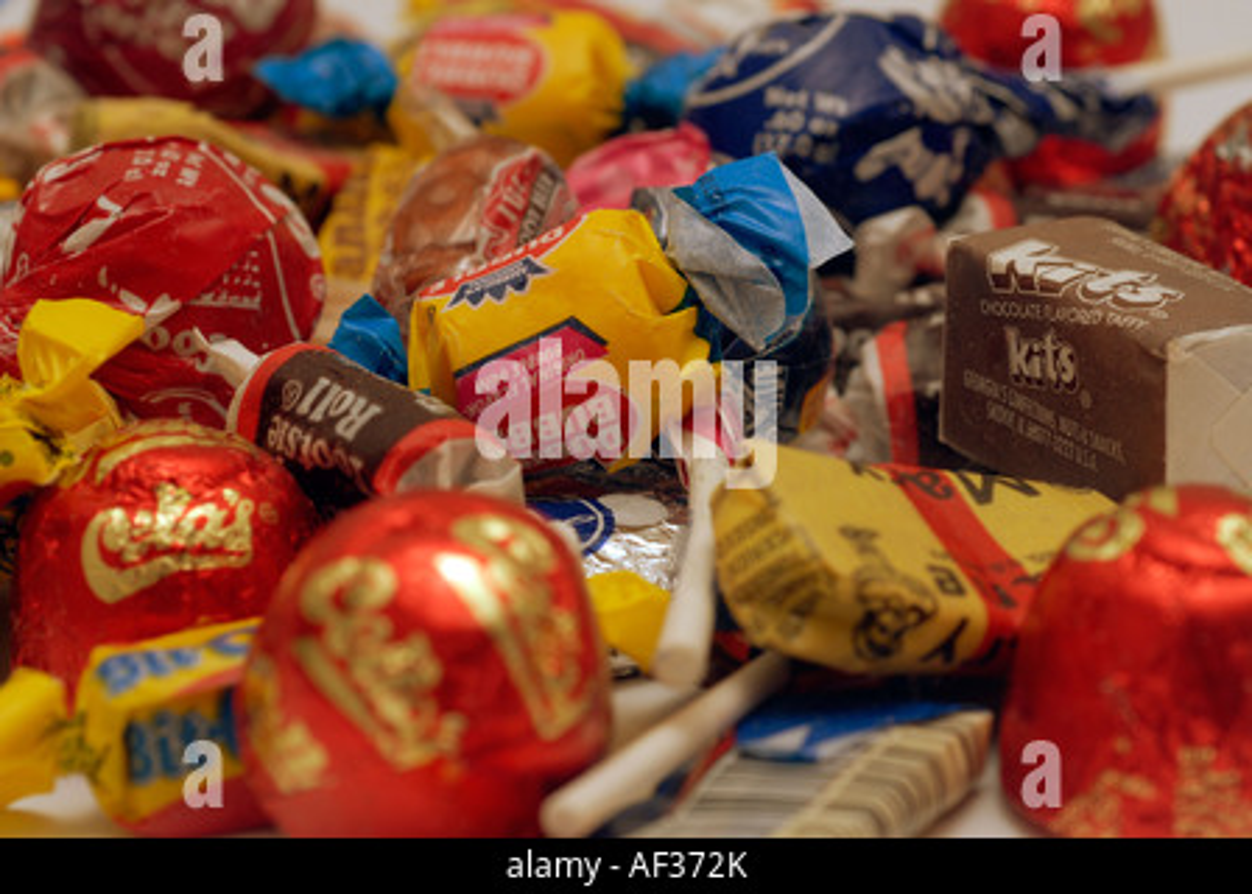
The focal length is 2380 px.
* **distance camera to the white plastic stick seen at [660, 752] (inches):** 7.4
* **3D distance between the white plastic stick seen at [660, 752] and the lollipop stick seen at [694, 579] (inches):** 0.7
* **front-most of the yellow candy wrapper seen at [887, 560], the plastic candy wrapper seen at [892, 110]:** yellow candy wrapper
* **the lollipop stick seen at [694, 579] z distance from camera (inches):** 7.9
* **point [571, 60] camera distance (inches):** 12.4
* **lens-to-point [859, 322] distance (inches):** 11.1
